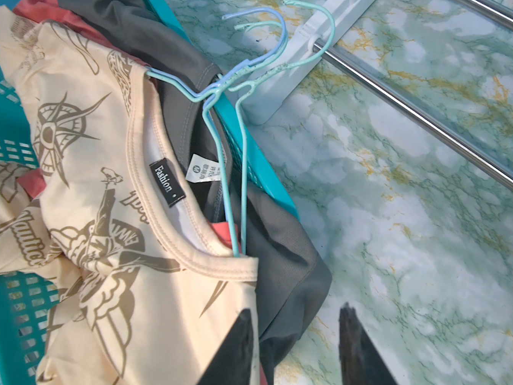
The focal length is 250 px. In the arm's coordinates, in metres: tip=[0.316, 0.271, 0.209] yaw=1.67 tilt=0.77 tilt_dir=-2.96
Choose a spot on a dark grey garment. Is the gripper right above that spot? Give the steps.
Dark grey garment: pixel (288, 255)
Going straight down, the gripper lands at: (300, 293)
Gap right in the picture ~ -0.009 m
Gap up in the picture ~ 0.025 m
Picture right, in the arm's axes = (cos(yaw), sin(yaw)) = (cos(1.67), sin(1.67)) = (-0.099, 0.995)
Picture up, in the arm's axes = (-sin(yaw), cos(yaw)) = (-0.995, -0.099)
Move = gap right * picture right + gap up * picture up = -0.009 * (-0.099, 0.995) + 0.025 * (-0.995, -0.099) = (-0.024, -0.011) m
Goal = tip + move = (0.316, 0.271) + (-0.024, -0.011) = (0.292, 0.260) m
Length of the move = sqrt((-0.024)**2 + (-0.011)**2) = 0.026 m
Lined up (within 0.02 m)? 0.026 >= 0.02, so no
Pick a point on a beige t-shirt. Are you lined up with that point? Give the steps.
Beige t-shirt: pixel (87, 175)
Going straight down, the gripper lands at: (300, 293)
Gap right in the picture ~ -0.174 m
Gap up in the picture ~ 0.081 m
Picture right, in the arm's axes = (cos(yaw), sin(yaw)) = (cos(1.67), sin(1.67)) = (-0.099, 0.995)
Picture up, in the arm's axes = (-sin(yaw), cos(yaw)) = (-0.995, -0.099)
Move = gap right * picture right + gap up * picture up = -0.174 * (-0.099, 0.995) + 0.081 * (-0.995, -0.099) = (-0.063, -0.181) m
Goal = tip + move = (0.316, 0.271) + (-0.063, -0.181) = (0.253, 0.090) m
Length of the move = sqrt((-0.063)**2 + (-0.181)**2) = 0.192 m
Lined up (within 0.02 m)? 0.192 >= 0.02, so no
